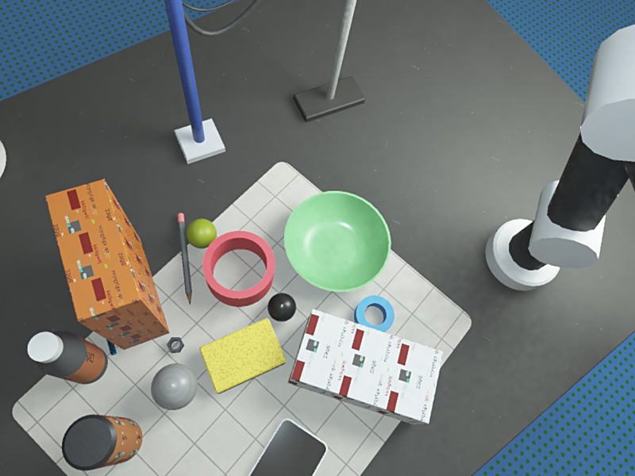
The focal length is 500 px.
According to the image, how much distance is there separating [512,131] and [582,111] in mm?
150

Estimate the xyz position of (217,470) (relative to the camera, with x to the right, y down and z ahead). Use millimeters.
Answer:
(-125, 291, 627)

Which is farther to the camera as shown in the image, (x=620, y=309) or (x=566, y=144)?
(x=566, y=144)

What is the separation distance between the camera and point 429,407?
2.031 feet

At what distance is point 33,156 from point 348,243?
490 mm

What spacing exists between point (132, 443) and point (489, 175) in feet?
2.150

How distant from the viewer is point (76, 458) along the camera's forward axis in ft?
1.629

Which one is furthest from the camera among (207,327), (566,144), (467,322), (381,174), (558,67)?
(558,67)

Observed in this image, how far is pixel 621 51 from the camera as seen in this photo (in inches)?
16.94

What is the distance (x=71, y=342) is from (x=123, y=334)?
2.38 inches

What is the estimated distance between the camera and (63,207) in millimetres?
533

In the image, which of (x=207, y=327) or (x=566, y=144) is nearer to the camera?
(x=207, y=327)

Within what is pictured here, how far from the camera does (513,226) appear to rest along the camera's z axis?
0.763 meters

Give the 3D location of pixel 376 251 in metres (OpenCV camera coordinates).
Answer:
(0.087, 0.019, 0.736)

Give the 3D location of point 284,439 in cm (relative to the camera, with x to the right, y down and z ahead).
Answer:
(-4.2, 25.9, 64.1)

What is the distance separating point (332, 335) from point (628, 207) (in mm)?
571

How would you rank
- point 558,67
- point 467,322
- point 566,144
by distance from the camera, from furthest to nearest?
point 558,67 → point 566,144 → point 467,322

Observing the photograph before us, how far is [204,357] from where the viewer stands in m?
0.650

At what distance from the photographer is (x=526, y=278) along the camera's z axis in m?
0.734

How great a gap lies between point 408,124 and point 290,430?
0.522 meters

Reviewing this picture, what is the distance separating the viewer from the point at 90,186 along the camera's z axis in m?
0.544

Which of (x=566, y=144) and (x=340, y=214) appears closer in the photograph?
(x=340, y=214)

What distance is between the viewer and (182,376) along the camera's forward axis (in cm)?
61.4
